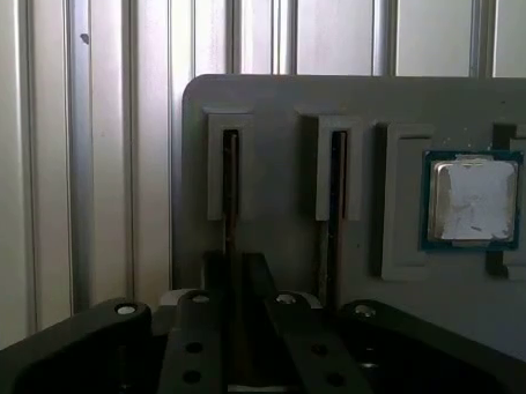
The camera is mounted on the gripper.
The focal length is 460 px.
Input: Ignoring the half of the frame that the part of the grey fixture plate at (x=504, y=299) is missing from, which half remains to look at, right or left?
Output: right
Input: To blur out the square silver processor for privacy, which half of the image should I blur, right or left?
Output: right
Input: Which side of centre would the square silver processor appear on in a copy of this photo wrongly mirrored left-to-right twice, right or left?
Output: right
Input: To push the grey fixture plate at (x=504, y=299) off the nearer of the photo's left and right edges, which side of it do I poke, left or right?
Output: left
